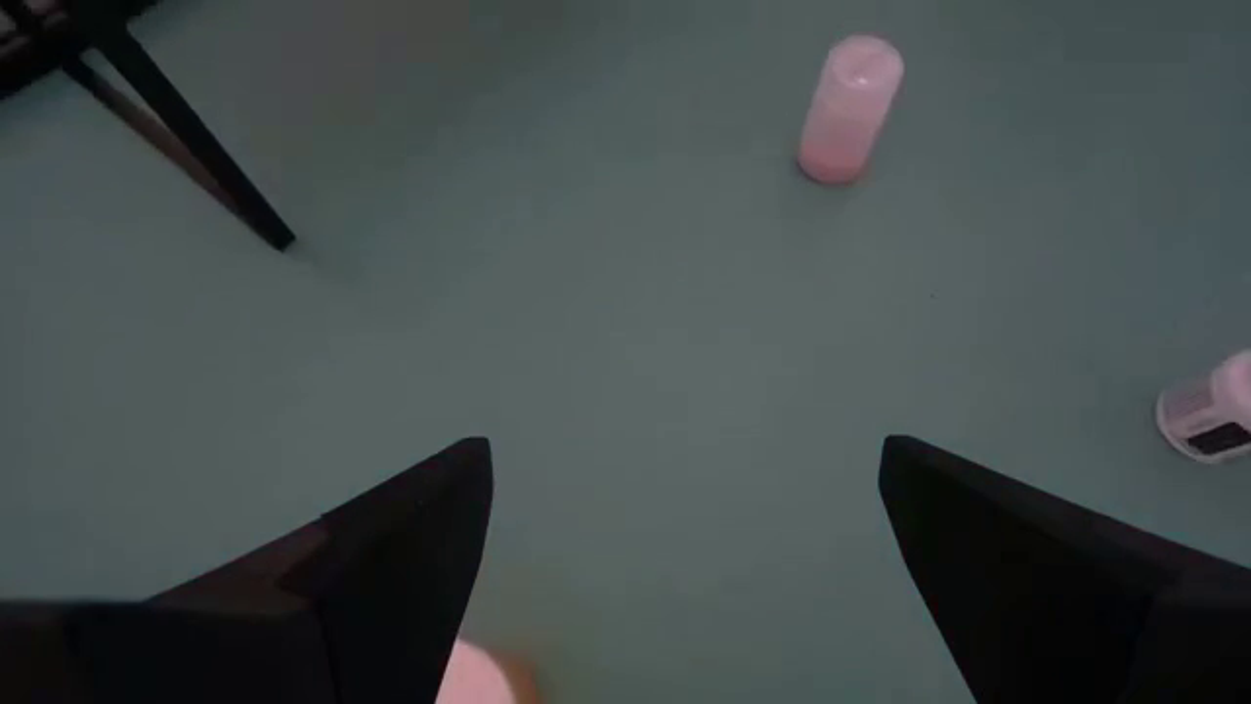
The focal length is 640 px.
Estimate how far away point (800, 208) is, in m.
0.300
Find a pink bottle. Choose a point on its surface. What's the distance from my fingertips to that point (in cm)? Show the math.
Where the fingertips would meet: at (689, 468), depth: about 11.0 cm
Pink bottle: at (862, 75), depth: about 25.7 cm
Forward = object depth - fingertip depth = 25.7 - 11.0 = 14.7 cm
Right of the fingertips: about 8.5 cm
Down from the fingertips: about -13.5 cm
Distance = sqrt(forward^2 + right^2 + down^2) = sqrt(14.7^2 + 8.5^2 + (-13.5)^2) = 21.7 cm
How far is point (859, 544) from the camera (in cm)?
23.9
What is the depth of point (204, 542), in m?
0.237
